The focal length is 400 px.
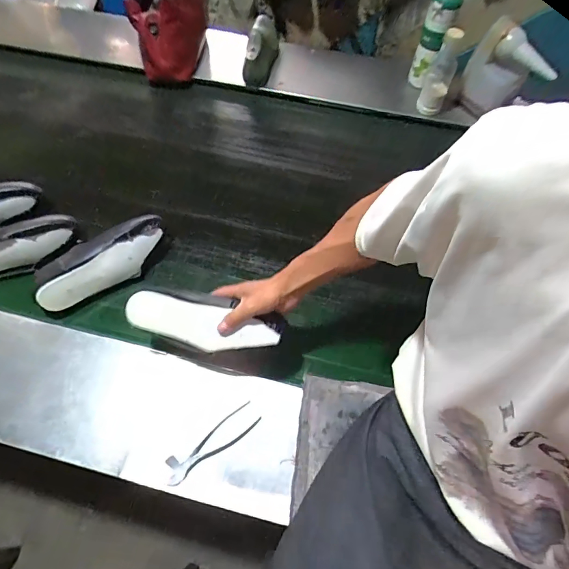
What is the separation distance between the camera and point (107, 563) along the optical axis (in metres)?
1.207

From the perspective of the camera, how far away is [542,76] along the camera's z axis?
1039mm

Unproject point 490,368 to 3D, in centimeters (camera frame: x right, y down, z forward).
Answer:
(14.8, 6.1, 29.1)

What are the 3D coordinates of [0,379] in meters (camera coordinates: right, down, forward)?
(-0.530, 0.177, 0.750)

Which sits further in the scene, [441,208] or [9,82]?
[9,82]

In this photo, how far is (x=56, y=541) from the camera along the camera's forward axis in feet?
4.055

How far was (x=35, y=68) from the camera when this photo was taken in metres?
1.170

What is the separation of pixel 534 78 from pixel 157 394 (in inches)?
46.46

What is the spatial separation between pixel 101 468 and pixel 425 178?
0.671 m

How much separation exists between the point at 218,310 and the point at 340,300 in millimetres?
275

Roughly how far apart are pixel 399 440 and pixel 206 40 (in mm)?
1174

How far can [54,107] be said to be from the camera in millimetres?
1188

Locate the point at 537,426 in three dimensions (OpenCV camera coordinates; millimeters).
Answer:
(172, 96, 272)

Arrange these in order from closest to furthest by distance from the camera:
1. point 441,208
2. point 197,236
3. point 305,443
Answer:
point 441,208, point 305,443, point 197,236

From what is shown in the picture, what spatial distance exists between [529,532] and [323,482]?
0.271 m

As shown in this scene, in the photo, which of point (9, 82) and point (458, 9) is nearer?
point (458, 9)

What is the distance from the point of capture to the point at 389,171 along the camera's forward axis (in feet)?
3.673

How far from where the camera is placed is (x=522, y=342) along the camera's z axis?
0.857 feet

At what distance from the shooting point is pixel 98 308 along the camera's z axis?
32.89 inches

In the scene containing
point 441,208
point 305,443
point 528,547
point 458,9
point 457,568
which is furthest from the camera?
point 458,9

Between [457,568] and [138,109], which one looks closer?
[457,568]

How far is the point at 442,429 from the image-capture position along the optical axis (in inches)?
14.97

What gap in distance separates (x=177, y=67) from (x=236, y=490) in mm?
1124
